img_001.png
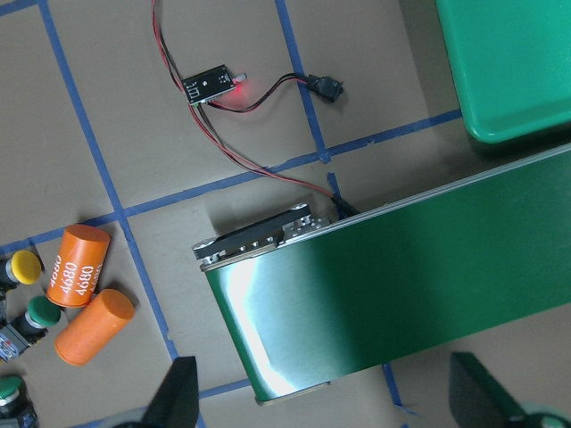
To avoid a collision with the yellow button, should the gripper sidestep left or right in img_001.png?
right

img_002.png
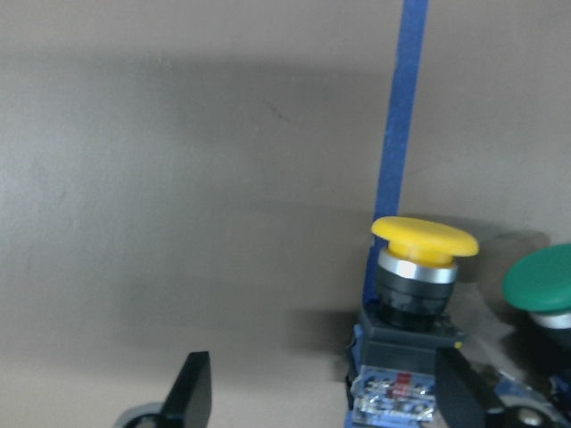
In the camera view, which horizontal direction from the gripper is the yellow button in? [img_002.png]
right

